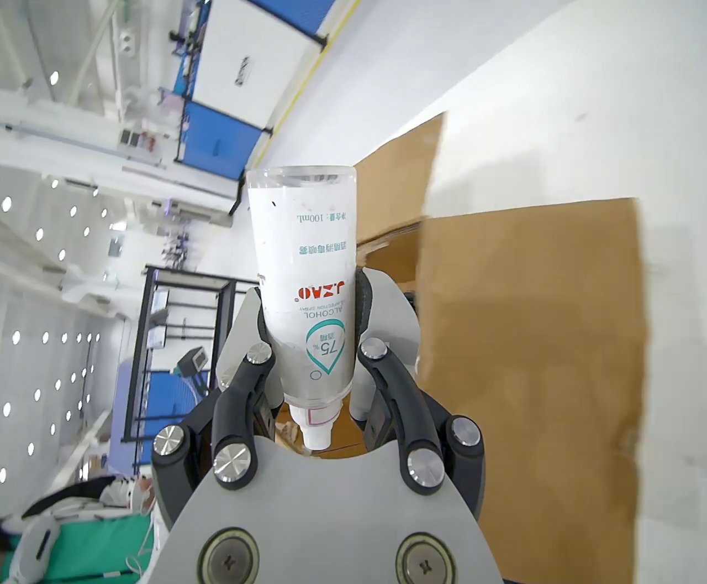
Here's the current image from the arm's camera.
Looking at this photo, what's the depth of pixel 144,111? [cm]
363.9
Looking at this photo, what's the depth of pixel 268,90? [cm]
296.1
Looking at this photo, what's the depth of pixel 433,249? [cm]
18.9
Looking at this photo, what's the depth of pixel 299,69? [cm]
275.7
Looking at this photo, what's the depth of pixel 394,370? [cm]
8.0
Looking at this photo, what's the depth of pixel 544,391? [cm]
14.3
